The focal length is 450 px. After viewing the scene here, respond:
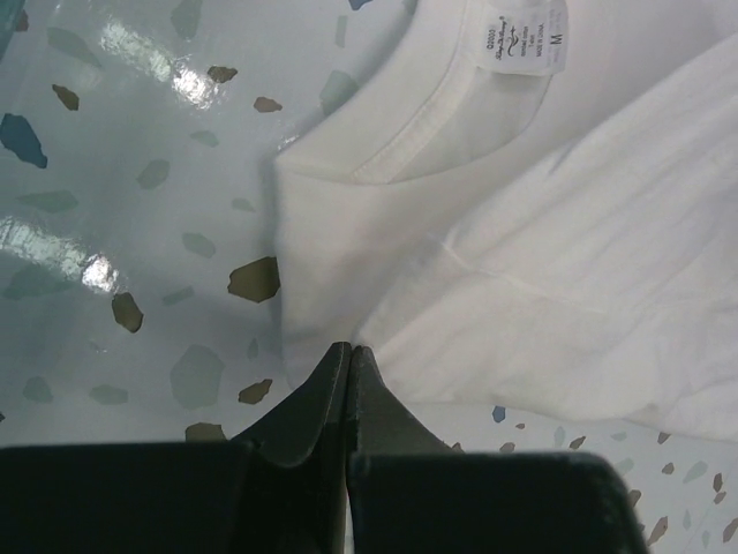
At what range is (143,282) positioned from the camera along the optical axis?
147 mm

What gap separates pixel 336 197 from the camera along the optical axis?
0.519 feet

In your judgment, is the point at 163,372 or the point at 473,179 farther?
the point at 473,179

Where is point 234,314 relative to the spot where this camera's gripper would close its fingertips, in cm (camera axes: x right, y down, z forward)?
(-4.2, -1.2, 1.1)

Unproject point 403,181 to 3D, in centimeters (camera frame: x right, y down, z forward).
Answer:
(1.0, -3.6, 16.6)

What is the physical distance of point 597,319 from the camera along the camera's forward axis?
207 millimetres

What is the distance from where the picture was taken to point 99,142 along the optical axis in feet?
0.44

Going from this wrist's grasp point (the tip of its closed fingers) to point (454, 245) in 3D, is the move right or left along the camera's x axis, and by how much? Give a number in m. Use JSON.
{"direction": "right", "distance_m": 0.038}

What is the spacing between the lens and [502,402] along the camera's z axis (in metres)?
0.20

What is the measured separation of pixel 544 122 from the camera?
18.4 cm

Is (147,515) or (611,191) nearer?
(147,515)

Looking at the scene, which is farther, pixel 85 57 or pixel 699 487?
pixel 699 487

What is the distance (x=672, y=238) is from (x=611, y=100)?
0.235ft

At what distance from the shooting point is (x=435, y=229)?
0.566ft

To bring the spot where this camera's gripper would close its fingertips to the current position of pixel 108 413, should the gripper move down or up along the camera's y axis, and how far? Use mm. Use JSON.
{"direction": "down", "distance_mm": 21}

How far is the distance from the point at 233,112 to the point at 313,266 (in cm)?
5.7

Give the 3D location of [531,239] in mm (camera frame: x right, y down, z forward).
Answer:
(63, -17, 183)

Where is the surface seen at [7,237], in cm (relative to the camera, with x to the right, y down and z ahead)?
(-11.0, -1.3, 13.2)

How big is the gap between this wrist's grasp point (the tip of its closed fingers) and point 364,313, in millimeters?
26

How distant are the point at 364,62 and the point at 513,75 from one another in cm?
6.0

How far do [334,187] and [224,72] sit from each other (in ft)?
0.17

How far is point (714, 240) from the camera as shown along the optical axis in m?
0.22

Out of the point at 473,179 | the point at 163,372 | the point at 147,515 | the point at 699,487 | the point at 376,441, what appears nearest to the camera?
the point at 147,515

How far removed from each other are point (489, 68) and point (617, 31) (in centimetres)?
7.0

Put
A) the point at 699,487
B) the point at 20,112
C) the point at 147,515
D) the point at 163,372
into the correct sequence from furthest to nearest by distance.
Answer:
the point at 699,487 → the point at 163,372 → the point at 20,112 → the point at 147,515

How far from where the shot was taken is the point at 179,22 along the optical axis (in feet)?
0.45
